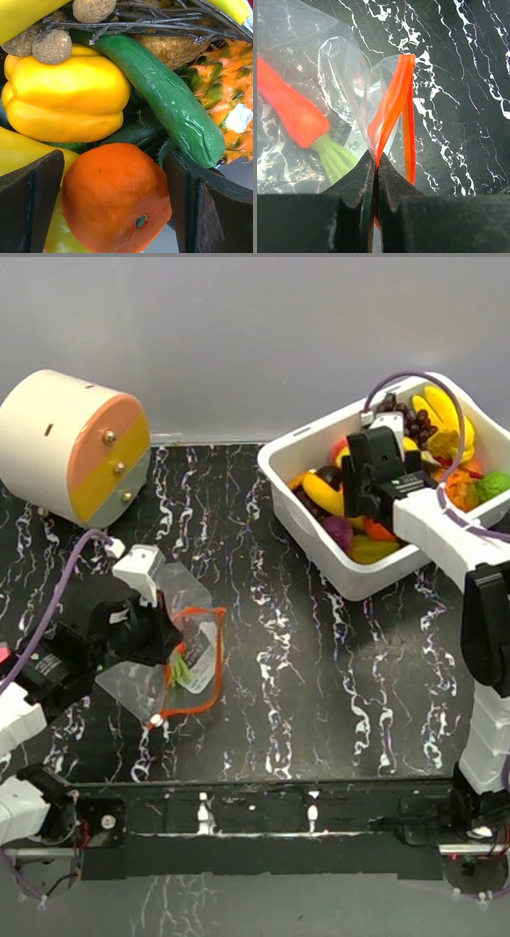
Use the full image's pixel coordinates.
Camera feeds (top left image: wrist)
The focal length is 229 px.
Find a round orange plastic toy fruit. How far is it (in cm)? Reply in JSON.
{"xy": [116, 197], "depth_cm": 11.4}
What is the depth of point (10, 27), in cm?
10.1
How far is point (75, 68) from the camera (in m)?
0.135
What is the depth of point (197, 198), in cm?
9.1
